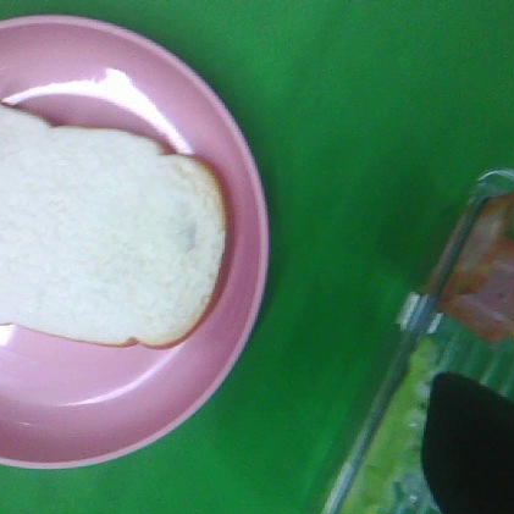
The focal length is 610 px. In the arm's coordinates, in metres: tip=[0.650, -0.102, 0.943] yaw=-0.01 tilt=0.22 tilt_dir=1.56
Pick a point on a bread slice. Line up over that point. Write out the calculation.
Bread slice: at (90, 235)
Where the gripper would land: (167, 285)
Offset right in the image ≈ -0.036 m
Offset up in the image ≈ 0.024 m
Image right, in the arm's axes = (cos(yaw), sin(yaw)) = (cos(-0.01), sin(-0.01)) = (1.000, -0.010)
Image up, in the arm's axes = (-sin(yaw), cos(yaw)) = (0.010, 1.000)
Move = offset right · image right + offset up · image up = -0.036 · (1.000, -0.010) + 0.024 · (0.010, 1.000) = (-0.036, 0.024) m
New position = tip + move = (0.650, -0.102) + (-0.036, 0.024) = (0.614, -0.078) m
Distance to move = √((-0.036)² + 0.024²) = 0.043 m
Lined up to begin with (within 0.02 m)? 0.043 ≥ 0.02, so no
